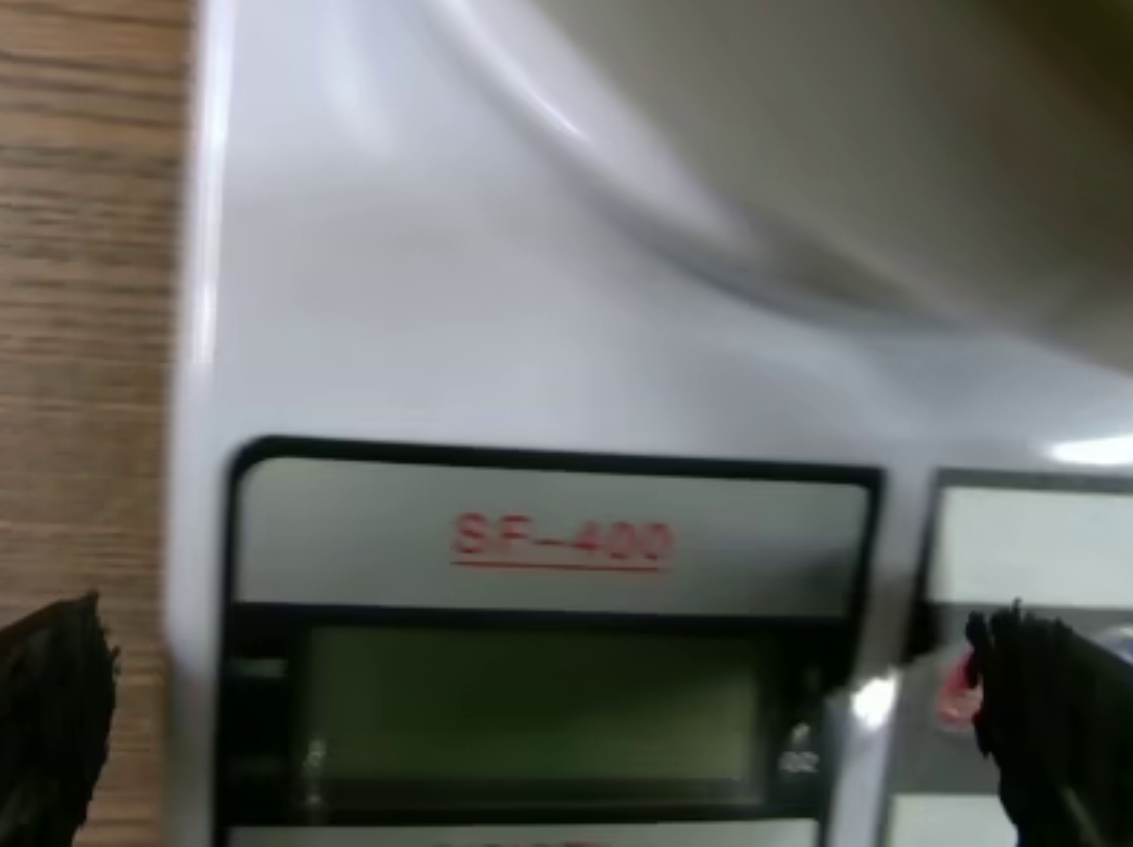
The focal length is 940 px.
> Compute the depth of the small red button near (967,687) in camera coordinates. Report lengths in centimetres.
around 10.5 cm
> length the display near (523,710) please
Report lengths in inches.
around 1.9 in
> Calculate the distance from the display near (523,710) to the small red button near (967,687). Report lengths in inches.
around 2.0 in
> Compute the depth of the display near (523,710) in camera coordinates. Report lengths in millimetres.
around 98 mm
